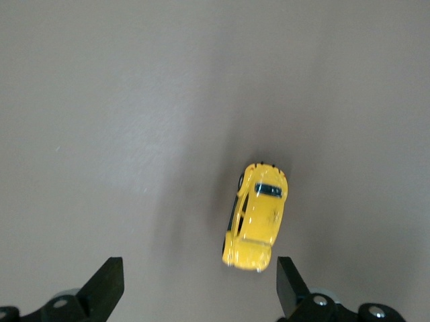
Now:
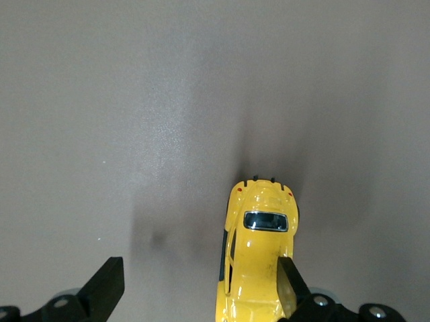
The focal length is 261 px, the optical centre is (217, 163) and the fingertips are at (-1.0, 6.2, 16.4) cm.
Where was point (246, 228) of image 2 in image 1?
[255, 193]
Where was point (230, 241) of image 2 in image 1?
[242, 201]
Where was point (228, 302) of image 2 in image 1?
[234, 242]
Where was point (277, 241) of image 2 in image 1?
[274, 203]
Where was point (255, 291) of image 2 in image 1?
[256, 235]
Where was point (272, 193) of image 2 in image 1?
[272, 173]
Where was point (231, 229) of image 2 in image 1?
[244, 193]
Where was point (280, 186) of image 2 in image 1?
[278, 170]
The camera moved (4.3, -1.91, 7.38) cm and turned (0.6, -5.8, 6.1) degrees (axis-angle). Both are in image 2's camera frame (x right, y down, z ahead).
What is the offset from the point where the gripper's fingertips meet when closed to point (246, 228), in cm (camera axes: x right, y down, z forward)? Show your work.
Match in image 1: (255, 193)
Lens distortion: small
Corrected for the turn = (255, 193) rotated by (-0.6, 5.8, -6.1) degrees = (286, 191)
Parallax in x = 286 - 246 = 40 px
Pixels from centre = 286 - 217 = 69 px
Depth = (focal length * move right - pixels from centre * move ahead) / parallax = (261 * 4.3 - 69 * 7.38) / 40 = (1122.3 - 509.22) / 40 = 613.08 / 40 = 15.3 cm
Right of the camera = (x - centre x) * depth / focal length = (246 - 217) * 15.3 / 261 = 1.7 cm
Down from the camera = (y - centre y) * depth / focal length = (228 - 163) * 15.3 / 261 = 3.8 cm
From the fingertips = (right, down, depth) - fingertips = (1.7, 3.8, 15.3) - (-1.0, 6.2, 16.4) = (2.7, -2.4, -1.1) cm
Would closing now pinch that exact spot? no
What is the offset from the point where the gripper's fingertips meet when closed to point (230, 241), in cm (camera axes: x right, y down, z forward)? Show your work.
Match in image 1: (242, 201)
Lens distortion: small
Corrected for the turn = (242, 201) rotated by (-0.6, 5.8, -6.1) degrees = (273, 200)
Parallax in x = 273 - 230 = 43 px
Pixels from centre = 273 - 217 = 56 px
Depth = (focal length * move right - pixels from centre * move ahead) / parallax = (261 * 4.3 - 56 * 7.38) / 43 = (1122.3 - 413.28) / 43 = 709.02 / 43 = 16.5 cm
Right of the camera = (x - centre x) * depth / focal length = (230 - 217) * 16.5 / 261 = 0.8 cm
Down from the camera = (y - centre y) * depth / focal length = (241 - 163) * 16.5 / 261 = 4.9 cm
From the fingertips = (right, down, depth) - fingertips = (0.8, 4.9, 16.5) - (-1.0, 6.2, 16.4) = (1.8, -1.3, 0.1) cm
Would closing now pinch that exact spot? maybe
